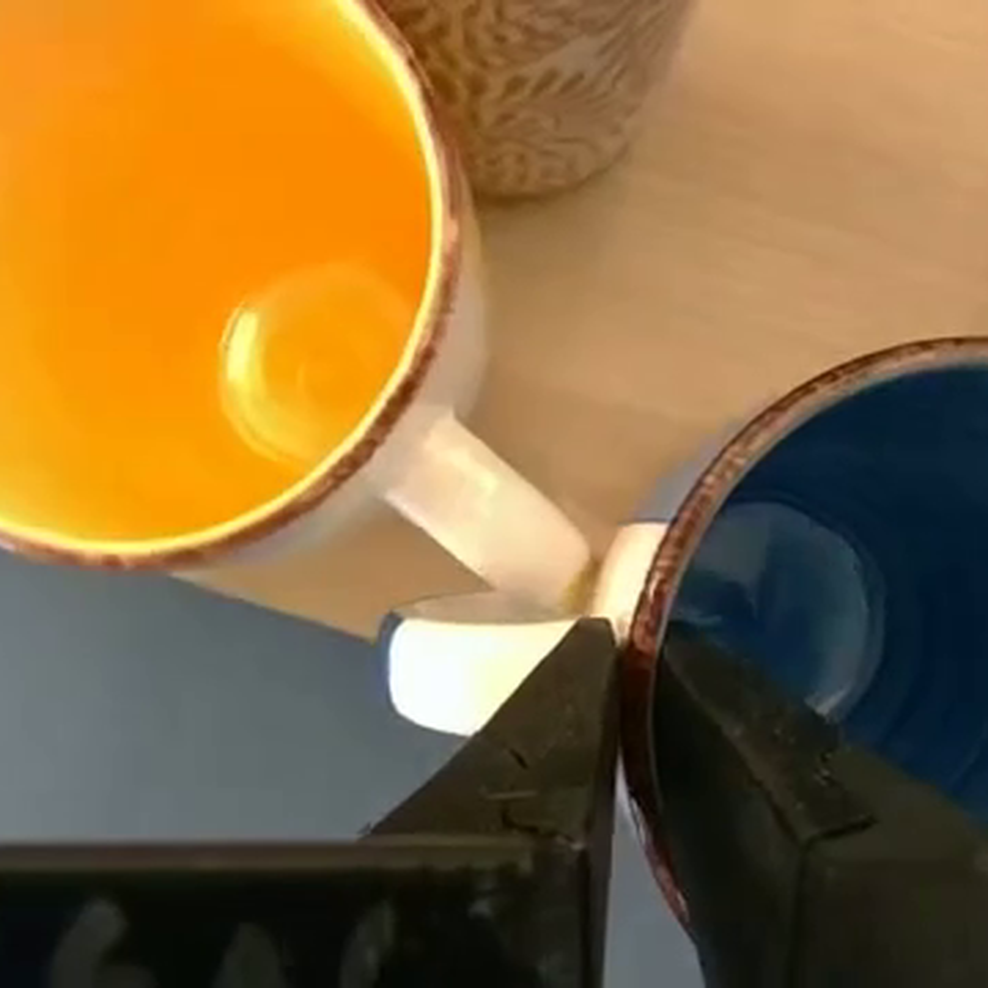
left/right distance from the fingertips to the mug at (970, 539)
(in m) right: 0.054
Give the distance from the end effector fingertips to the handle at (465, 495). (in m) Just the number. 0.035
How far forward must the end effector still travel before its fingertips draw even with the mug at (970, 539)? (in m) Just the number. 0.030
